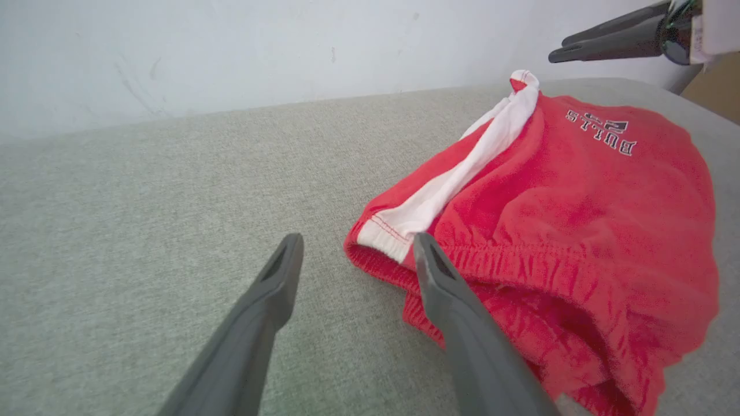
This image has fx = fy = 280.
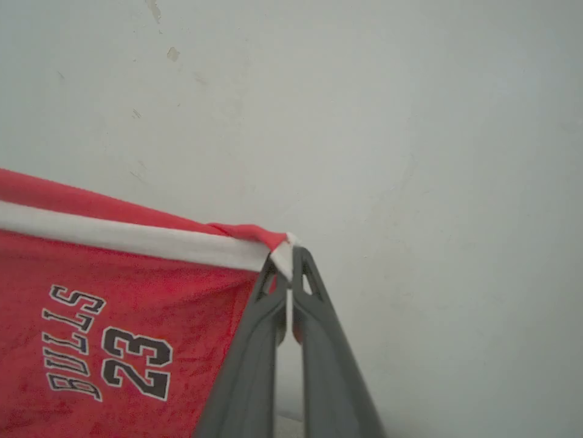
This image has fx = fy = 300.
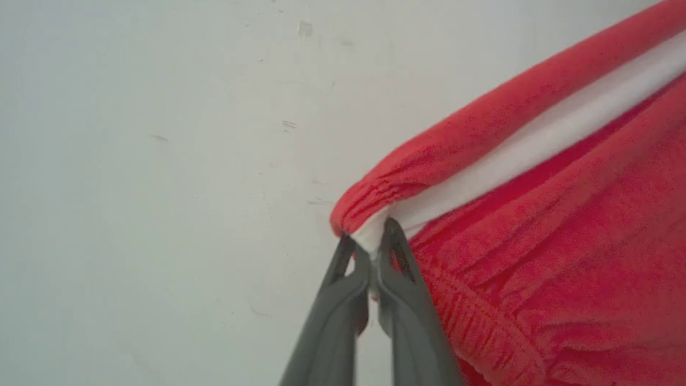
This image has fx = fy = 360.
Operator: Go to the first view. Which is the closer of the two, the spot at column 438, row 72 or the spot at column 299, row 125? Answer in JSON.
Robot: {"answer": "spot at column 299, row 125"}
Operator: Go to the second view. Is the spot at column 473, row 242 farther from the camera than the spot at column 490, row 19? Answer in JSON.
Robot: {"answer": true}
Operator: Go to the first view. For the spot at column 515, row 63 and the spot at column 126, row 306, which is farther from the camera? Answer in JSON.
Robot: {"answer": "spot at column 515, row 63"}
